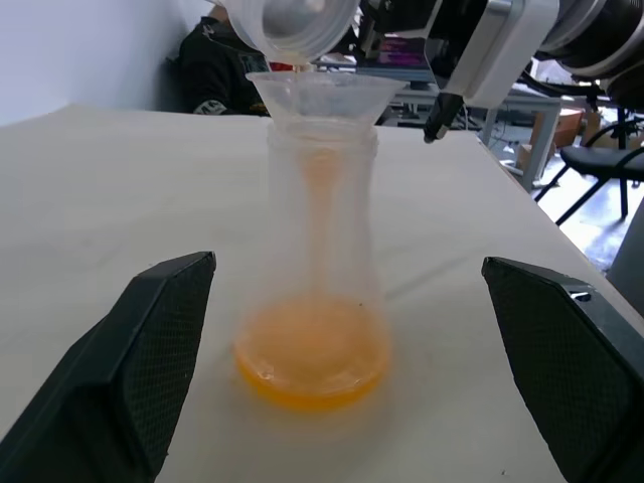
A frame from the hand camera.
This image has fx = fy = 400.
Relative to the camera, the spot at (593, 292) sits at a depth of 7.1 centimeters.
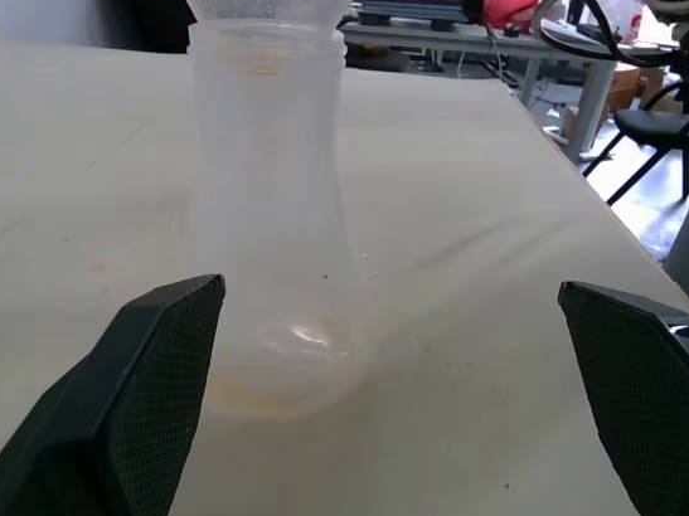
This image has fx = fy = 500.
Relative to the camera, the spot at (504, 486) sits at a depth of 15.8 centimeters.
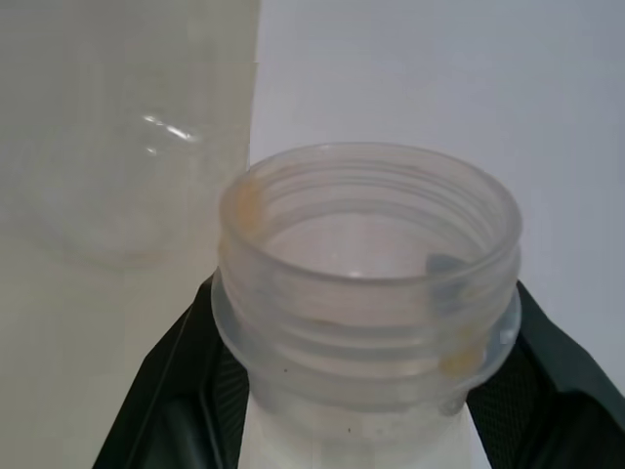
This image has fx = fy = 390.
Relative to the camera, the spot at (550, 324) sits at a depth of 6.7 centimeters.
